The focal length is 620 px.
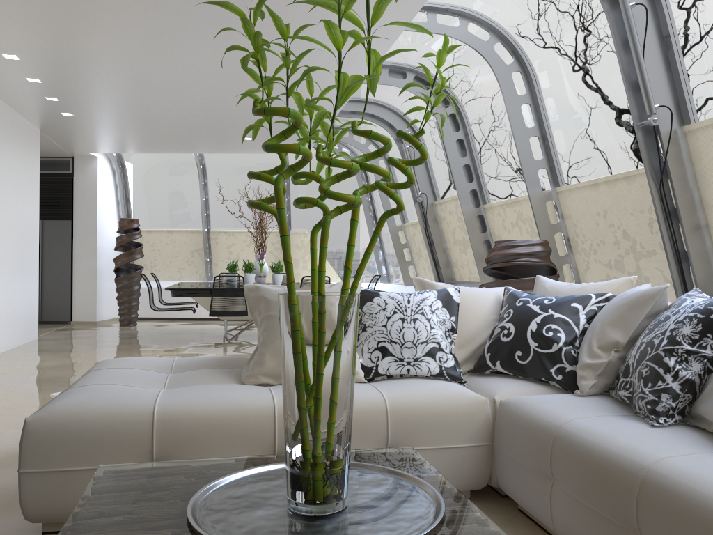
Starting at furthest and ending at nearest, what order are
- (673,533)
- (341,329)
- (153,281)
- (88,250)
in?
(153,281) → (88,250) → (673,533) → (341,329)

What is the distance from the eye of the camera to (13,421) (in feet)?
13.1

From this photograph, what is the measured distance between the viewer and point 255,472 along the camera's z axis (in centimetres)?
174

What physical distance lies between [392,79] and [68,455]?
18.1ft

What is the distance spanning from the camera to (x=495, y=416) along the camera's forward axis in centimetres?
263

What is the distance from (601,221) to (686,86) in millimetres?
1363

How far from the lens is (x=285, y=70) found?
19.5ft

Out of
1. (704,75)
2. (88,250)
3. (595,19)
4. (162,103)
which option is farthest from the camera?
(88,250)

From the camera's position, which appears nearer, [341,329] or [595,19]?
[341,329]

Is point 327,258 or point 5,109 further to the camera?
point 327,258

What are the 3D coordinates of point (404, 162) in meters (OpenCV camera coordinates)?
(0.11, -0.25, 1.48)

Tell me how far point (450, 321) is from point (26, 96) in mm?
6068

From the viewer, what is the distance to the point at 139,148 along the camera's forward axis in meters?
9.91

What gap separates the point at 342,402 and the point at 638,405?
4.19 ft

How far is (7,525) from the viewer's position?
2385mm

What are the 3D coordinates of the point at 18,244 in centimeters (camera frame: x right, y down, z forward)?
(-422, -29, 771)

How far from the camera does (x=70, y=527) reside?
53.9 inches

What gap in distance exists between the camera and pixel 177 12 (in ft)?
15.1

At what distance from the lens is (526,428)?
2357mm

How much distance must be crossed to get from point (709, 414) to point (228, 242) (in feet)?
34.8

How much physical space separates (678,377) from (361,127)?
807cm

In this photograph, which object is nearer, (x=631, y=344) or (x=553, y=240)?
(x=631, y=344)

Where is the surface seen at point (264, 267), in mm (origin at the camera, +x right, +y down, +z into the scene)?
(-1337, 5, 9018)
